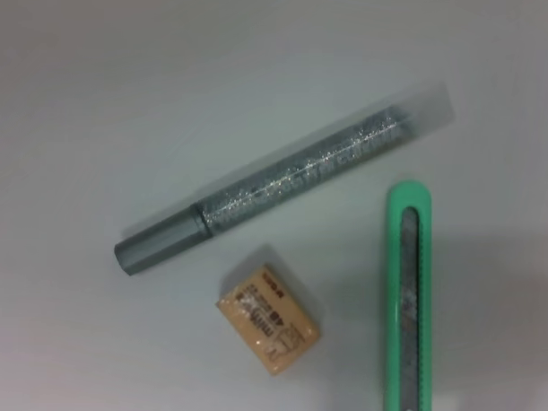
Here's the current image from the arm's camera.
**Now find how far the spot at [8, 407] is from the spot at [79, 340].
(A) 22 mm
(B) 78 mm
(C) 51 mm
(D) 33 mm**
(D)

**In the actual world, the spot at [119, 293] is how far from the tan eraser near [267, 322]?
(A) 55 mm
(B) 93 mm**
(A)

**How far is the spot at [122, 407] from me, looking through this camera?
(A) 105 mm
(B) 634 mm
(C) 349 mm
(D) 192 mm**
(D)

**How far back from the lens is the spot at [8, 407]?
(A) 416 mm
(B) 901 mm
(C) 89 mm
(D) 192 mm**
(D)

